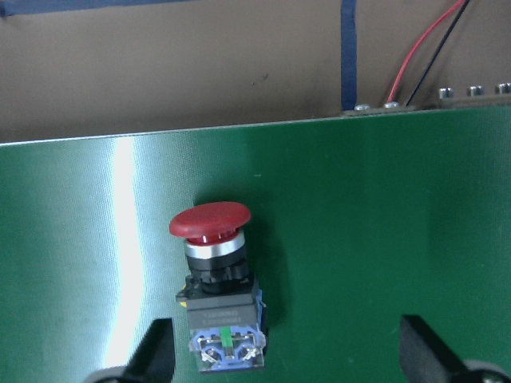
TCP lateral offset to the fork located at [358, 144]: Not in view
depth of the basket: Basket not found
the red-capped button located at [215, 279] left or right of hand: Left
